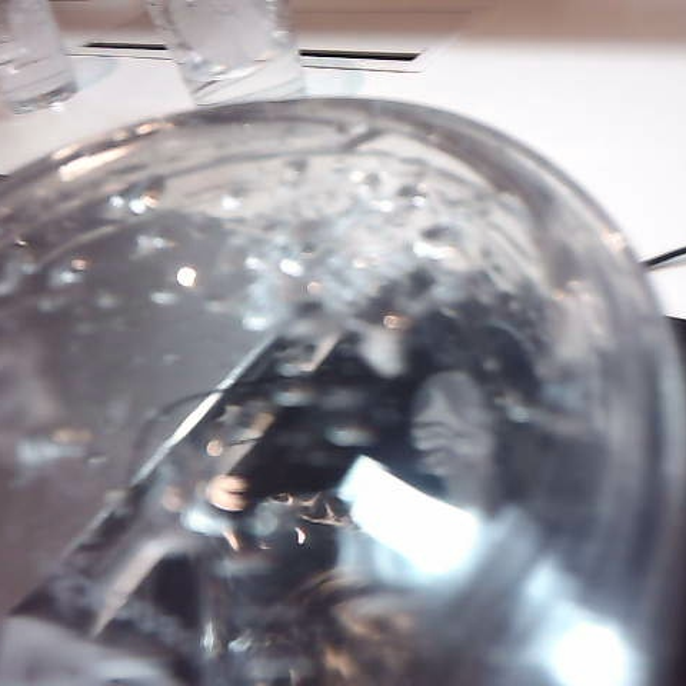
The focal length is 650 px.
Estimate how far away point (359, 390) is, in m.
0.219
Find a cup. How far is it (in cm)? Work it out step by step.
Location: (232, 49)
Endpoints: (172, 52), (296, 52)
Size in pixels = 296 - 172 = 124 px
True size ≈ 6.9 cm
Depth = focal length * true size / size in pixels = 650 * 6.9 / 124 = 36.2 cm
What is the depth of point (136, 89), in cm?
50.8
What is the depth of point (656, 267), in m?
0.244
